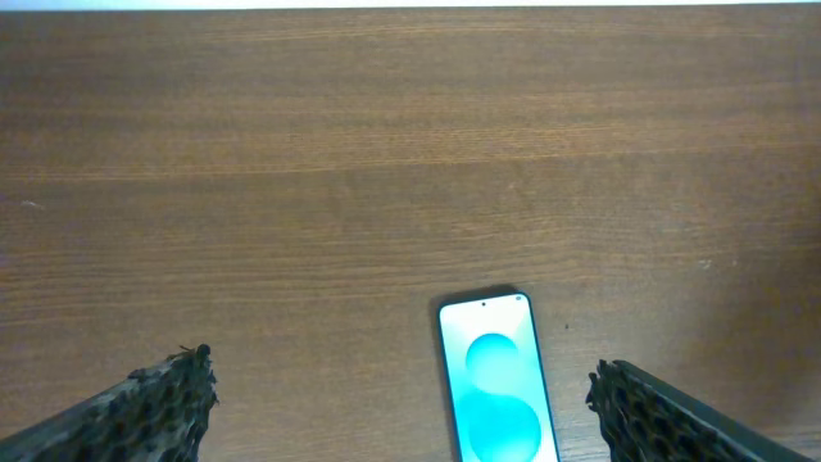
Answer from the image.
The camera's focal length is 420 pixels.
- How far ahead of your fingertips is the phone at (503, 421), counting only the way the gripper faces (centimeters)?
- Around 14.9 cm forward.
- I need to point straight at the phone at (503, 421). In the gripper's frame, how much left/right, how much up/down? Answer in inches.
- Shift 2.8 in right and 7.7 in down.
